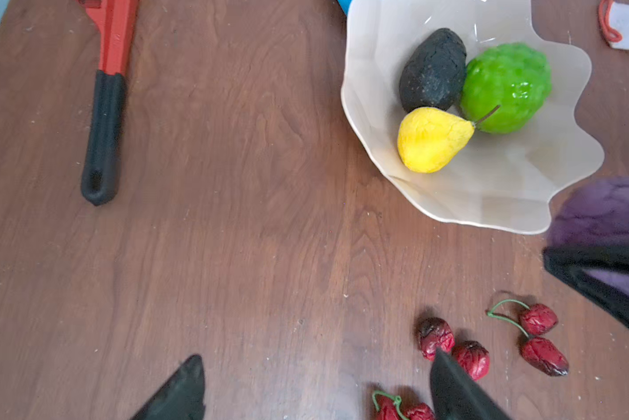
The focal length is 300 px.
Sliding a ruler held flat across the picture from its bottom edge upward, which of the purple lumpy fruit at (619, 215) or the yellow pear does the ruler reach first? The purple lumpy fruit.
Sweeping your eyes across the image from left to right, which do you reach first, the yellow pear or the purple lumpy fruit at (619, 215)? The yellow pear.
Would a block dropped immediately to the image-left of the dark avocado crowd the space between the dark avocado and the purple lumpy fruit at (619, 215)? No.
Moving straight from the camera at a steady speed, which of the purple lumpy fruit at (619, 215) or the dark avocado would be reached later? The dark avocado.
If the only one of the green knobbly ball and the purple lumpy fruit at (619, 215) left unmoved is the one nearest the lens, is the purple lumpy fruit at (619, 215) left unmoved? Yes.
